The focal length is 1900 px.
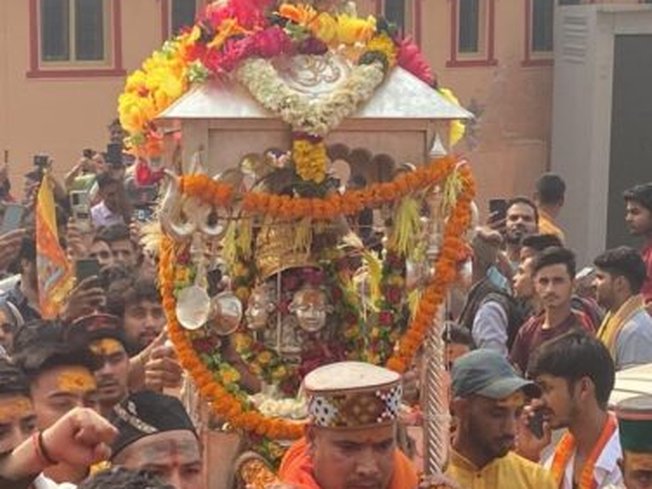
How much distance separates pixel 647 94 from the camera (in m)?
24.2

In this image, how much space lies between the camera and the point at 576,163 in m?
24.8

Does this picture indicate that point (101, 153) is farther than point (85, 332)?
Yes

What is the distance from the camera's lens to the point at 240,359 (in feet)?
25.0

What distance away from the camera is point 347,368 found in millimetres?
5449

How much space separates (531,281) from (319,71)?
2824mm

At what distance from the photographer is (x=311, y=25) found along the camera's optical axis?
304 inches

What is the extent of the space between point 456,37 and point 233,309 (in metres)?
18.6

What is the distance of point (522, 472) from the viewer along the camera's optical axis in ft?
19.9

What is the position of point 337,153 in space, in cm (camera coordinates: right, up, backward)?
(5, 37, -774)

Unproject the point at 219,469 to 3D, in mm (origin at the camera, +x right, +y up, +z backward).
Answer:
(-409, -861, -7310)

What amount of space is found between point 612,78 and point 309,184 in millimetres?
17162

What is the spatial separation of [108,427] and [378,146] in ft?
12.2

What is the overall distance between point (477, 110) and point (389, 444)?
20793 mm

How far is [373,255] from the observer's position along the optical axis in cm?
825

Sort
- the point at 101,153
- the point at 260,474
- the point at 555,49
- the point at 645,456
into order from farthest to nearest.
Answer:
the point at 555,49, the point at 101,153, the point at 260,474, the point at 645,456

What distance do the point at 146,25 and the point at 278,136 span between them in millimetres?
16502

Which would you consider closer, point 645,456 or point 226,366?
point 645,456

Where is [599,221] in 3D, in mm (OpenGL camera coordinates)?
(3445, 297, -23907)

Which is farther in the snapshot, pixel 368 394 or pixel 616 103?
pixel 616 103

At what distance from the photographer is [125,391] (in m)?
7.18

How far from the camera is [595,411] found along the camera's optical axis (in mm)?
6602

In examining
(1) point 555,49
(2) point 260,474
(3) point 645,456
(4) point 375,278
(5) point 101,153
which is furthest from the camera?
(1) point 555,49
